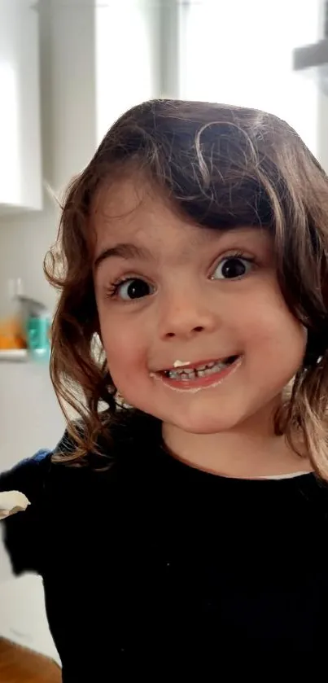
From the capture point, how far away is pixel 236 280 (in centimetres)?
38

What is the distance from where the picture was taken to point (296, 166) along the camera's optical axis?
40 cm

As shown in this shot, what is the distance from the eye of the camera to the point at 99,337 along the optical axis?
491 millimetres

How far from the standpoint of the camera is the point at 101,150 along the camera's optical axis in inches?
16.7

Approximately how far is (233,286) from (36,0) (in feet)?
2.68

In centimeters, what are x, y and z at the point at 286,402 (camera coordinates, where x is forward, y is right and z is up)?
(46, 9, -5)

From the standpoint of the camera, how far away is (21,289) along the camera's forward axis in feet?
3.35

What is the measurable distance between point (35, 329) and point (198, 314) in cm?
68

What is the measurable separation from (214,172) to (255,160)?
27 mm

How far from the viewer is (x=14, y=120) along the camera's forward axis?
103 centimetres

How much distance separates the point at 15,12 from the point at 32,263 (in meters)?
0.40

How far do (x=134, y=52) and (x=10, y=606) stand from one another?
898 millimetres

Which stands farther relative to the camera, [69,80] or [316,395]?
[69,80]

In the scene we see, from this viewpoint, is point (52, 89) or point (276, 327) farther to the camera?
point (52, 89)

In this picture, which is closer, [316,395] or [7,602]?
[316,395]

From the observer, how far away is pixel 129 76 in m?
0.93

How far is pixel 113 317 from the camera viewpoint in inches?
16.3

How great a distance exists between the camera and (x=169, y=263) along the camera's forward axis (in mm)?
374

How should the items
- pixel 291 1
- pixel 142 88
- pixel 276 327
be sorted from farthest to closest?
pixel 142 88 > pixel 291 1 > pixel 276 327

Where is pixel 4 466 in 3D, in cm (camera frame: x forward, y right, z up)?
(89, -23, -18)

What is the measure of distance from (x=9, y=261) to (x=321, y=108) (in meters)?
0.53

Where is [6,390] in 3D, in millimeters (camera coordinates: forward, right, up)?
(1053, -263, -82)

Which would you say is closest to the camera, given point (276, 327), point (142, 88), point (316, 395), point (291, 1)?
point (276, 327)
